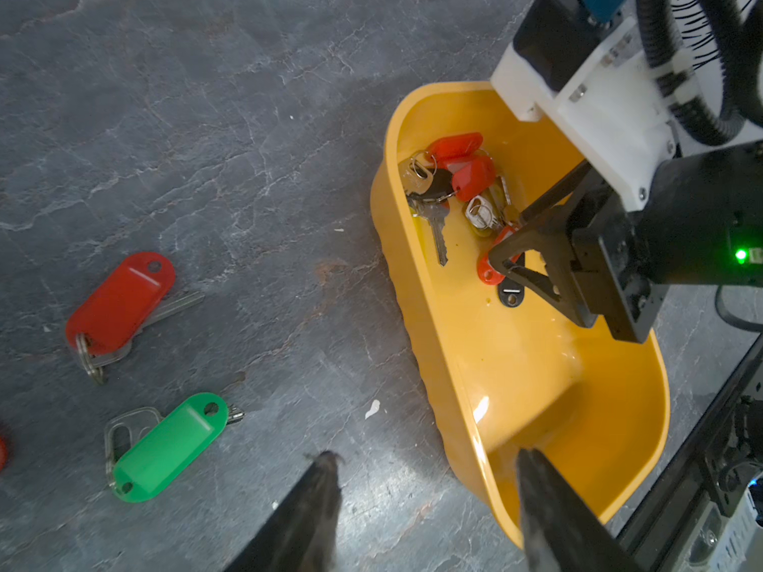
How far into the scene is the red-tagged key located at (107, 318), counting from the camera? About 152 mm
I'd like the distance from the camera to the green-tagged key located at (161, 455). About 152 mm
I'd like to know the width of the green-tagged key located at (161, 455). About 22 mm
